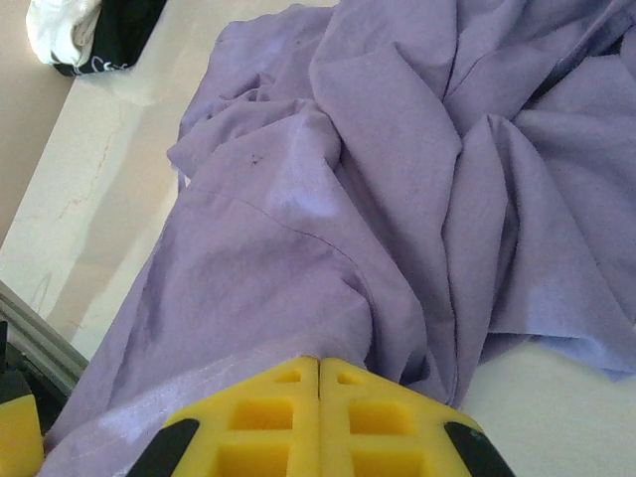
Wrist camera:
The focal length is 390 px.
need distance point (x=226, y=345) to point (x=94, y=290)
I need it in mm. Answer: 295 mm
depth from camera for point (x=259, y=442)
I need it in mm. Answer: 59 mm
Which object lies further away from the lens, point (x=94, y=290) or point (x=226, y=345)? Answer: point (x=94, y=290)
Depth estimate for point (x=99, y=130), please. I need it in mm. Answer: 511 mm
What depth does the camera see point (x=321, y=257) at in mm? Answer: 167 mm
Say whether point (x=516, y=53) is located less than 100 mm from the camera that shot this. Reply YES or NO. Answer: NO
